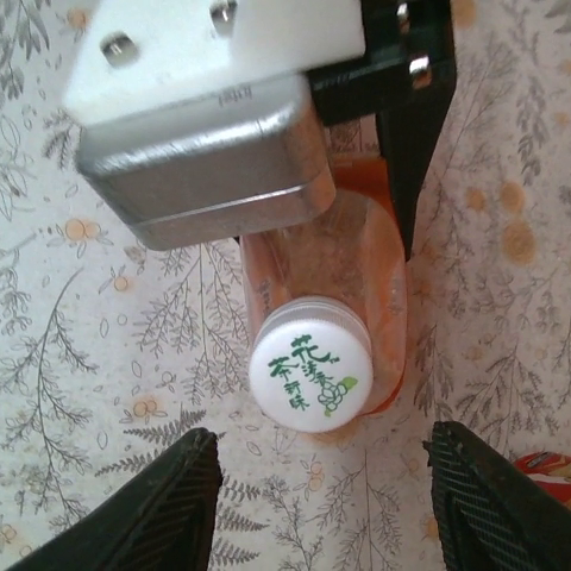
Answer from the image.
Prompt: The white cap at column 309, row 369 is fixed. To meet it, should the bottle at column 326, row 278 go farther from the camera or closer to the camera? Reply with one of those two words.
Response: Closer

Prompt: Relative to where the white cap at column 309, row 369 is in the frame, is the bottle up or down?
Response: Up

